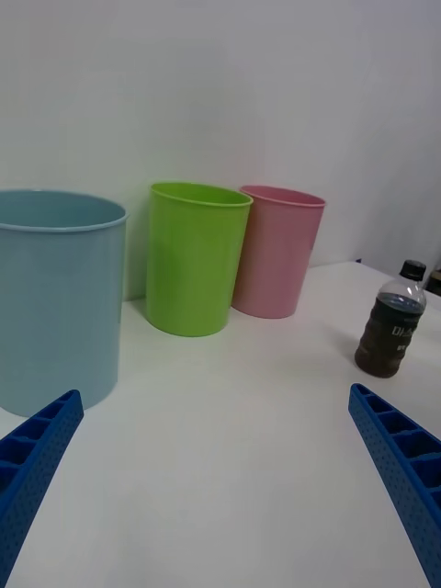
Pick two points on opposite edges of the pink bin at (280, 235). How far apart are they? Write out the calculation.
Physical span: about 24.6 cm
Edge pixels: (268, 317), (284, 188)
Span in pixels = sqrt((284 - 268)^2 + (317 - 188)^2) = 130 px
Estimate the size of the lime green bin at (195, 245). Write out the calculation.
Physical span: about 25.1 cm
Edge pixels: (178, 334), (203, 185)
Span in pixels = sqrt((203 - 178)^2 + (334 - 185)^2) = 151 px
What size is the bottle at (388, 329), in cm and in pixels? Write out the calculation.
Physical span: about 17.2 cm
Edge pixels: (369, 373), (418, 262)
Span in pixels = sqrt((418 - 369)^2 + (373 - 262)^2) = 121 px
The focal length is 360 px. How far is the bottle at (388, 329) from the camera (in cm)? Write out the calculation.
Depth = focal length * physical span / span in pixels = 360 * 17.2 / 121 = 51.2 cm
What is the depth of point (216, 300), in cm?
55.3
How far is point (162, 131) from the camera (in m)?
0.544
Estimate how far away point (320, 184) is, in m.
0.807
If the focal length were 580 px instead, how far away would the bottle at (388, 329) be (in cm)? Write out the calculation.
Depth = focal length * physical span / span in pixels = 580 * 17.2 / 121 = 82.4 cm
